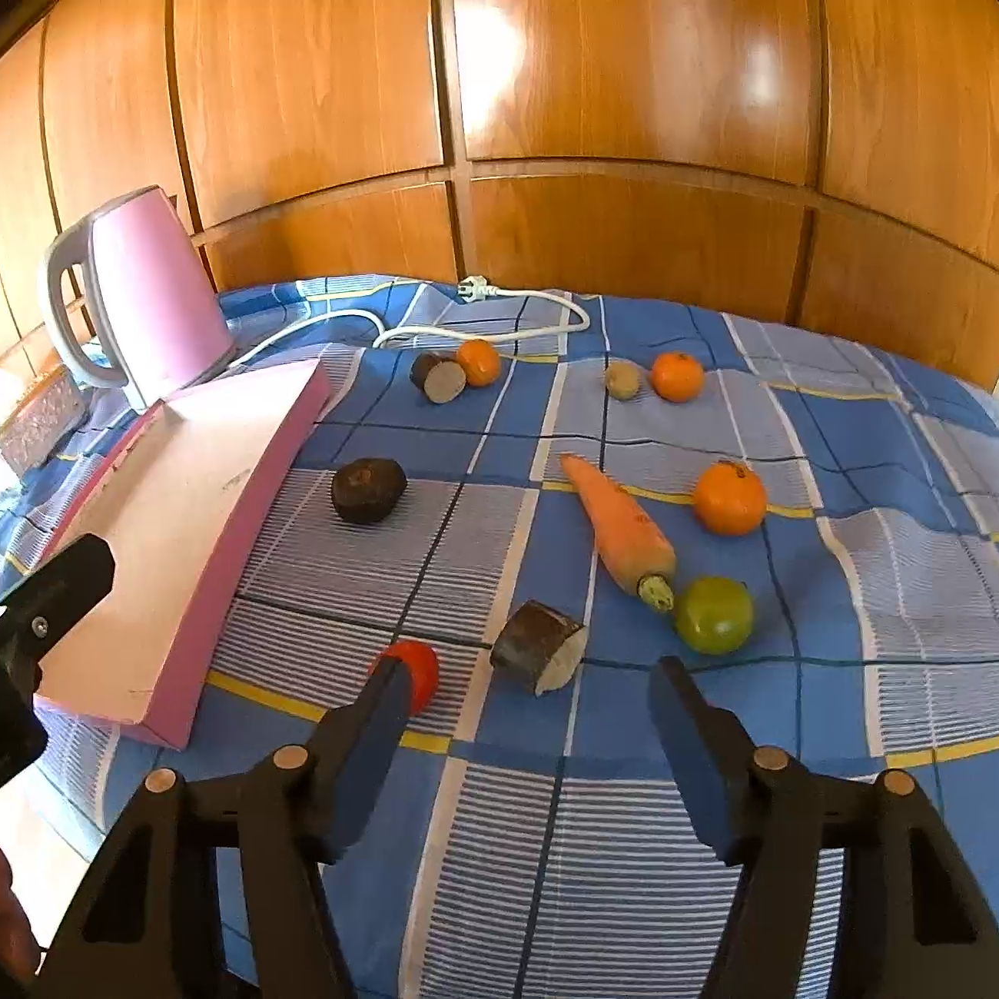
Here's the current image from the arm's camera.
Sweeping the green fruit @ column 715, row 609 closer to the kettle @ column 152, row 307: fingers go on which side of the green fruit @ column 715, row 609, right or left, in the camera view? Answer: right
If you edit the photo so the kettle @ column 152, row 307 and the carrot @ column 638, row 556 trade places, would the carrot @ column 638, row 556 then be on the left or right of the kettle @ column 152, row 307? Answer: left
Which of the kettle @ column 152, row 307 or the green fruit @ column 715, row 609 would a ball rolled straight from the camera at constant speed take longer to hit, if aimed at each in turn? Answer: the kettle
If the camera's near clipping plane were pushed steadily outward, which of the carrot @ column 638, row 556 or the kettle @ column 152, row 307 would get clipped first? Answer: the carrot
